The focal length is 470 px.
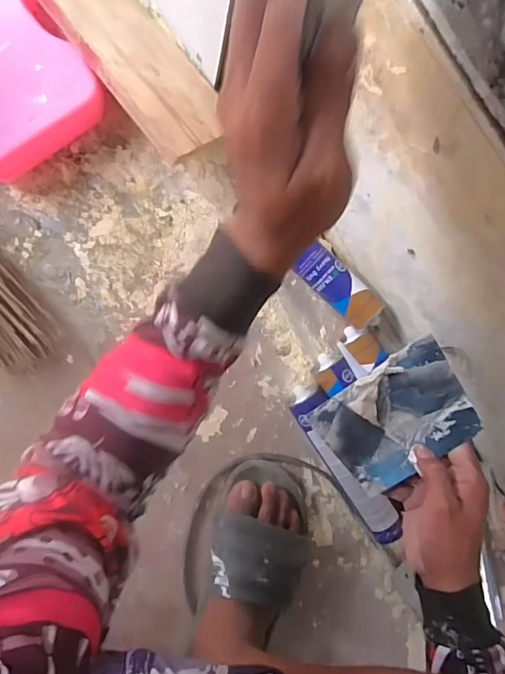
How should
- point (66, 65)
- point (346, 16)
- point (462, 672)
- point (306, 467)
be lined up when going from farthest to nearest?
point (306, 467)
point (66, 65)
point (462, 672)
point (346, 16)

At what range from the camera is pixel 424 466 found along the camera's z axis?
421 millimetres

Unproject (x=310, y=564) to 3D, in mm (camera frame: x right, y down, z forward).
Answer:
(76, 296, 611)

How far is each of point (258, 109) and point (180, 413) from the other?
7.66 inches

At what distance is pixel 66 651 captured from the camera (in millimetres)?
220

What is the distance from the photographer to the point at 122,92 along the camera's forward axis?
0.50 meters

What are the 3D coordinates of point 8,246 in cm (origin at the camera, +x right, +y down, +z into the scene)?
(-28.5, -10.5, 54.7)

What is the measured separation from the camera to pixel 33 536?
10.09 inches

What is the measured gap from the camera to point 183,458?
57.9 cm

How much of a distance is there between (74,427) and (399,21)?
0.34 m

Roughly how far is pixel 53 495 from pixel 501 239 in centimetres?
35.8

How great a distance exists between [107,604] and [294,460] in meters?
0.36

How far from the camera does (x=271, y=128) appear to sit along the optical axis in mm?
210

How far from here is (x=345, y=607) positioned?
61.5 centimetres

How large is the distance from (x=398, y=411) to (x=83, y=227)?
41.4 centimetres

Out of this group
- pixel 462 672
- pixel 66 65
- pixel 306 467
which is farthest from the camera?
pixel 306 467

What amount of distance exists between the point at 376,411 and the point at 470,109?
0.878ft

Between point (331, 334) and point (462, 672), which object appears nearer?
point (462, 672)

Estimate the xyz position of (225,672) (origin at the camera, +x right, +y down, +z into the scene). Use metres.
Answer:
(-0.024, 0.293, 0.410)

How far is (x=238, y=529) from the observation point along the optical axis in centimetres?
55.0

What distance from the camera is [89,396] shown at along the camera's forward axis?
0.32 meters

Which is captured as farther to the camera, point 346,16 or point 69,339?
point 69,339

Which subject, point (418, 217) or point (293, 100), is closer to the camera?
point (293, 100)
